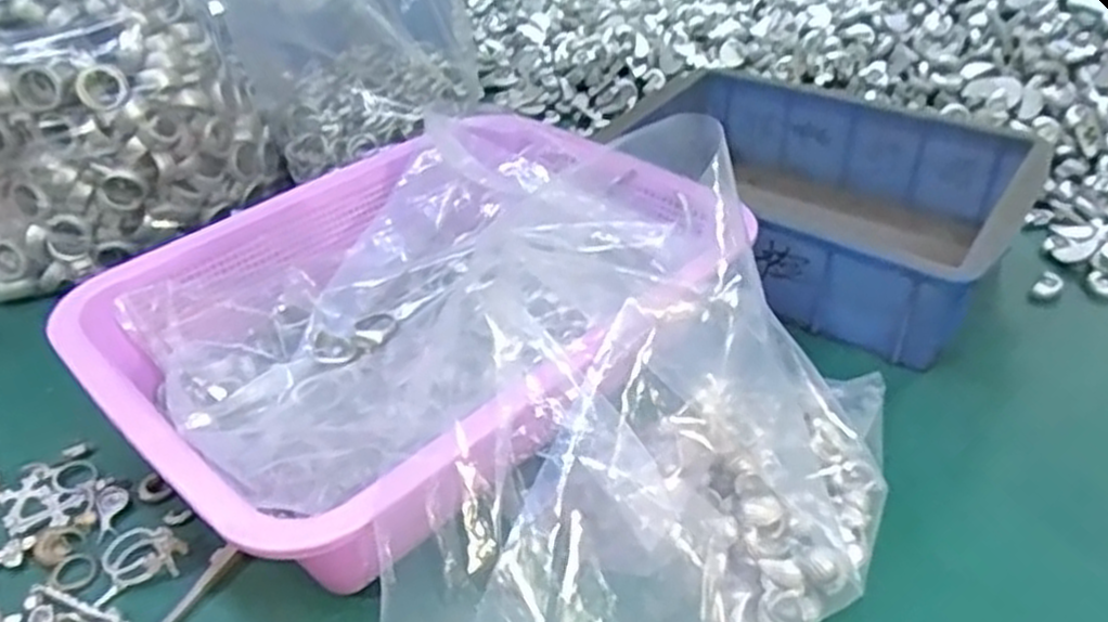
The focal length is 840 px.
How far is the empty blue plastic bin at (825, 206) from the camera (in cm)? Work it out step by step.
Edges: (595, 137), (1018, 230)
Physical size: about 28.1 cm
Size in the image = sqrt((1018 - 595)^2 + (230 - 137)^2) = 433 px
Distance from the camera = focal length * physical size / size in the image = 840 * 28.1 / 433 = 54.5 cm
